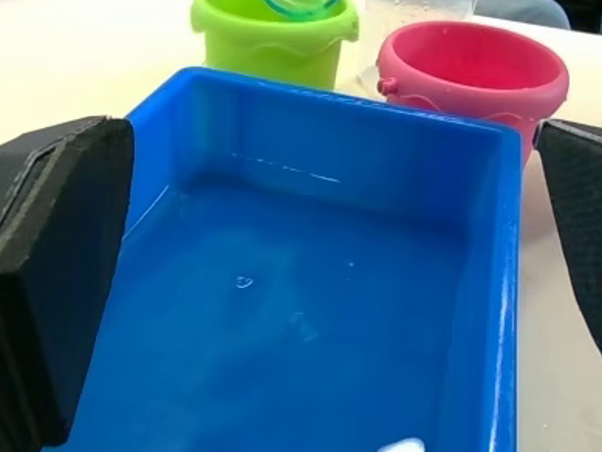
How far off is the spot at pixel <294, 280> from whoever took this picture? (Unit: centimeters) Reply in plain English. The spot at pixel <294, 280> sits about 31.3 centimetres away.
Let me know the depth of the spot at pixel <396, 296>. (Unit: centimeters) Reply in plain English. Approximately 30.6 centimetres.
Let me know the depth of the spot at pixel <362, 370>. (Unit: centimeters) Reply in plain English. Depth: 26.9 centimetres.
Give me the range from the camera to the spot at pixel <565, 186>. (Unit: centimeters) Reply in plain English. 8.9 centimetres, roughly.
The spot at pixel <381, 344> is it farther from camera than the spot at pixel <565, 192>? (yes/no) yes
